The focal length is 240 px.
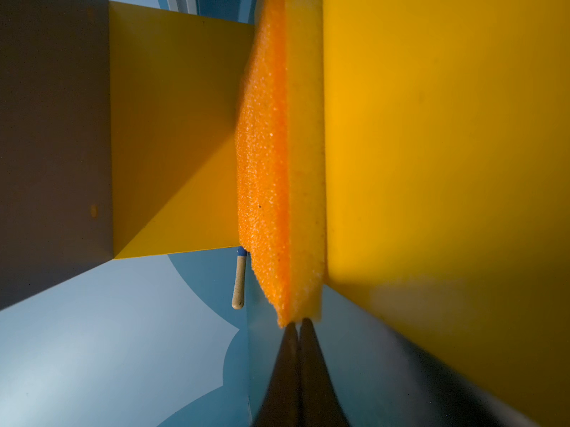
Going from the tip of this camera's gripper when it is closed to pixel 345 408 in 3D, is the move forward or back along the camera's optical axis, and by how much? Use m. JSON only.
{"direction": "forward", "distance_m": 0.020}

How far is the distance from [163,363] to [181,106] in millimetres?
601

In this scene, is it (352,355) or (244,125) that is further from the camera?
(244,125)

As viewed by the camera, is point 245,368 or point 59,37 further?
point 245,368

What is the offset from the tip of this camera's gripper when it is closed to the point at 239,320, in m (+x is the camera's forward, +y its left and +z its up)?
(0.535, 0.115, -0.206)

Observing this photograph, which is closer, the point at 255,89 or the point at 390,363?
the point at 390,363

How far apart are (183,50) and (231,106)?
5.8cm

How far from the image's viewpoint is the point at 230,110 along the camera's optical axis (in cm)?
20.8

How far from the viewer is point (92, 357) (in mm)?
556

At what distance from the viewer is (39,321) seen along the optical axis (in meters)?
0.526

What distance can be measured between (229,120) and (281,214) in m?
0.152

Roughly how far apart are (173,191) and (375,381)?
18.3cm

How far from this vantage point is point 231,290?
61.9 centimetres

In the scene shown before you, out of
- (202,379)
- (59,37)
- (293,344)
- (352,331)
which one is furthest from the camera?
(202,379)

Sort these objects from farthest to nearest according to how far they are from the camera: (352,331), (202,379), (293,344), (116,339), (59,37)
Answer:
(202,379), (116,339), (59,37), (352,331), (293,344)

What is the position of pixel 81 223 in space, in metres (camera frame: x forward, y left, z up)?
(0.152, 0.123, -0.005)

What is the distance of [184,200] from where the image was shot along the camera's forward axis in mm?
204

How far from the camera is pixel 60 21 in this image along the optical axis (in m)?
0.129

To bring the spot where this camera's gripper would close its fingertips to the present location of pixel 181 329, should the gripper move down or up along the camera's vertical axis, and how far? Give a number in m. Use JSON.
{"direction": "down", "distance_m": 0.211}

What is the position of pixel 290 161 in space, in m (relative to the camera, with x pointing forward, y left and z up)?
(0.083, -0.002, 0.018)

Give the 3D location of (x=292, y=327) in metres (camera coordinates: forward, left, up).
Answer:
(0.089, -0.003, -0.038)

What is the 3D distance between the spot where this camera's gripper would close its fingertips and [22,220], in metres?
0.124

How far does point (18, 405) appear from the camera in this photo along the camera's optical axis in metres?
0.532

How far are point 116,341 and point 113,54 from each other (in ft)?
1.918

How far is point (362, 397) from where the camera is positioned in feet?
0.335

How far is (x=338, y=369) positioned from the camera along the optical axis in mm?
121

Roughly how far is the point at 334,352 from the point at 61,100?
19.1 cm
